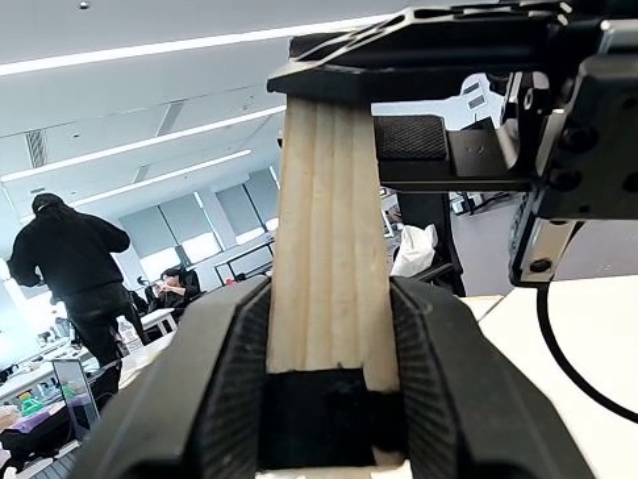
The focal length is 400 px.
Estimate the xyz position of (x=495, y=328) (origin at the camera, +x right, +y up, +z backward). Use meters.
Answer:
(0.294, -0.149, -0.651)

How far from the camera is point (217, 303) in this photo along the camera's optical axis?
0.257 ft

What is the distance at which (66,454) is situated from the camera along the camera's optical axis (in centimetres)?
96.7

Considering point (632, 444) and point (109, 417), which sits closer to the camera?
point (109, 417)

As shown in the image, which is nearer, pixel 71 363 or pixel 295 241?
pixel 295 241

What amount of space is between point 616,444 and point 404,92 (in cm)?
40.2

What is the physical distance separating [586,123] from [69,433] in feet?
4.32

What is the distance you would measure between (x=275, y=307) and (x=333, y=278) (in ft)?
0.05

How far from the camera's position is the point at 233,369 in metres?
0.07

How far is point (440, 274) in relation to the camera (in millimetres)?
1509

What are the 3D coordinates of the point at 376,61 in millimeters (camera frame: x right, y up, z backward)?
(18, 56, -130)

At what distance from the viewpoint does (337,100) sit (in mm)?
130

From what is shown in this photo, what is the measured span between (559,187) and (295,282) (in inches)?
3.63

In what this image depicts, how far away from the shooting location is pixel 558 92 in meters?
0.13

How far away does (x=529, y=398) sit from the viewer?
0.187ft

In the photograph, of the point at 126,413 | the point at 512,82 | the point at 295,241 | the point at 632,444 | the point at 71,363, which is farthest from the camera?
the point at 71,363

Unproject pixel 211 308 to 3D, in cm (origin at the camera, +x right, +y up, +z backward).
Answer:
(-2.1, -1.3, -7.6)

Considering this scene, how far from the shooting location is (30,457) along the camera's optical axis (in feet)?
3.42

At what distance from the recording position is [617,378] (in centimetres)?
42.7

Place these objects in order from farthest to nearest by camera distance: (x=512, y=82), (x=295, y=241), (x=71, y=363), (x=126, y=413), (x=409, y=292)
(x=71, y=363) → (x=512, y=82) → (x=295, y=241) → (x=409, y=292) → (x=126, y=413)

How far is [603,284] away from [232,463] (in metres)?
0.74

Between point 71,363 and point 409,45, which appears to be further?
point 71,363

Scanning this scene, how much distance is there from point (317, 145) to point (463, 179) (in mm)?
62
